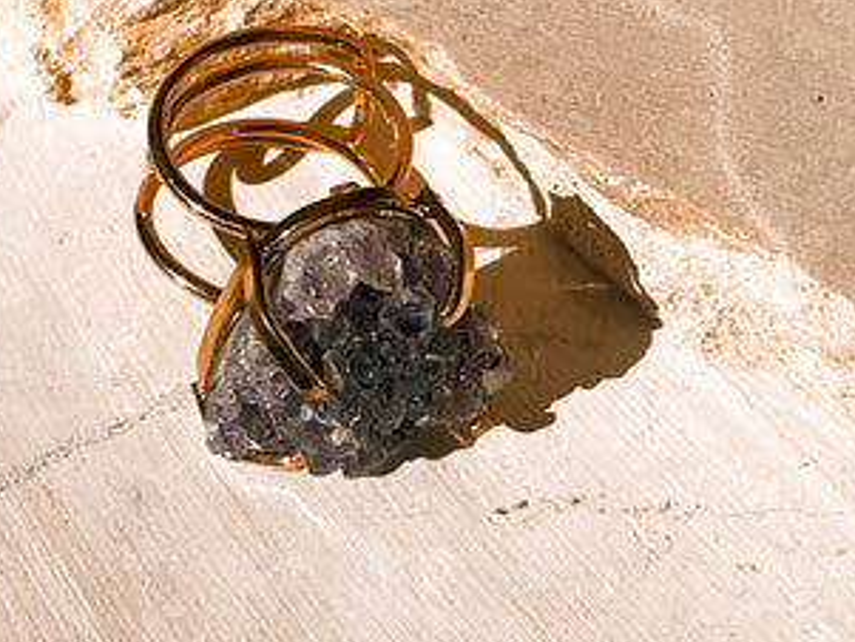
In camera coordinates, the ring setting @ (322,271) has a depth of 0.206m.
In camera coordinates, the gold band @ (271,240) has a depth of 0.207m.
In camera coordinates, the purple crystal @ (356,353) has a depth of 0.204m.
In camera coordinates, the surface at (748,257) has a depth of 0.206m.
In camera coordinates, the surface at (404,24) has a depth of 0.217m.
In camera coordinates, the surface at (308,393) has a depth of 0.204m.
